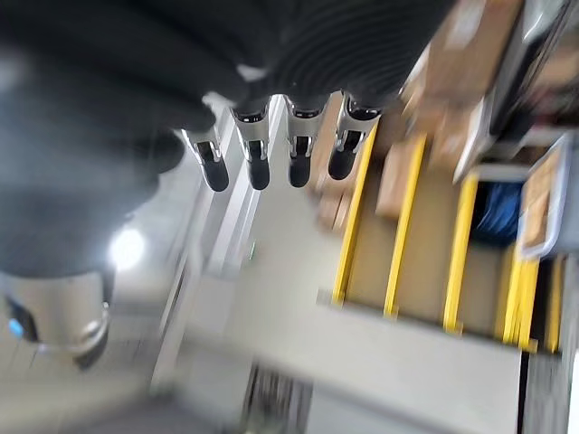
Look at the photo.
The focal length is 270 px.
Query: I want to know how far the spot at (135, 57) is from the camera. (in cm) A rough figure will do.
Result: 4 centimeters
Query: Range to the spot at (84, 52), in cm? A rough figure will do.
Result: 4 centimeters
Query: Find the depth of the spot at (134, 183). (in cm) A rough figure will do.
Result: 7 centimeters
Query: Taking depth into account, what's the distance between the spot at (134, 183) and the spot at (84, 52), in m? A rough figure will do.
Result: 0.03 meters
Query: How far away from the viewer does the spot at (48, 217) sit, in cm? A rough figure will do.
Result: 7 centimeters
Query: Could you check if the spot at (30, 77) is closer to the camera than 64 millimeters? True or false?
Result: true
